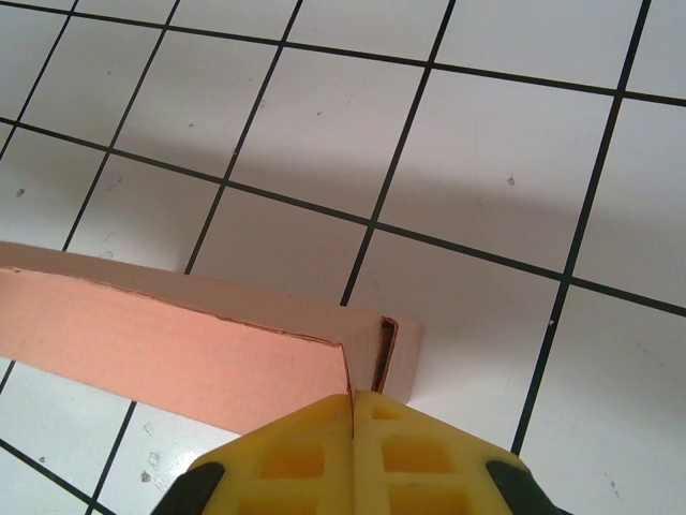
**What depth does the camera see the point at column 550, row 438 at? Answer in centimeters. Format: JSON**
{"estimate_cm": 18.7}

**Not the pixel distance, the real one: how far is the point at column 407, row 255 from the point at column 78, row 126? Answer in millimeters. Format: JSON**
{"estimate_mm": 263}

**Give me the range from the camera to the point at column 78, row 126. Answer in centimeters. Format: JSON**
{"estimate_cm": 30.9}

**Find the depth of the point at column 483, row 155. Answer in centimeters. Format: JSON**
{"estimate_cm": 22.4}

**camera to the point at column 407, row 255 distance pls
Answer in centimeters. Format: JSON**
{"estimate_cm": 22.3}

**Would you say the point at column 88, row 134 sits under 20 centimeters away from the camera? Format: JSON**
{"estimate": false}

